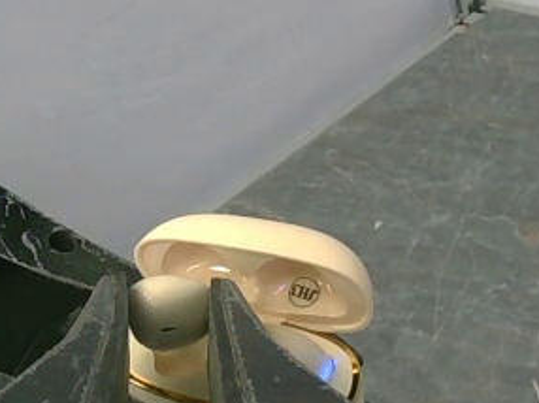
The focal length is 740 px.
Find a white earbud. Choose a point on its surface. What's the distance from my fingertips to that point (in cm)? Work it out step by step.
Where the fingertips would meet: pixel (173, 298), depth ≈ 14.9 cm
White earbud: pixel (168, 306), depth ≈ 14.1 cm
Forward = object depth - fingertip depth = 14.1 - 14.9 = -0.8 cm
Right of the fingertips ≈ -0.1 cm
Down from the fingertips ≈ 0.0 cm
Total distance = √(forward² + right² + down²) = √((-0.8)² + (-0.1)² + 0.0²) = 0.8 cm
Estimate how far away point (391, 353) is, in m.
0.55
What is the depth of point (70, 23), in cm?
68.2
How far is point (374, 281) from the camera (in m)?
0.61
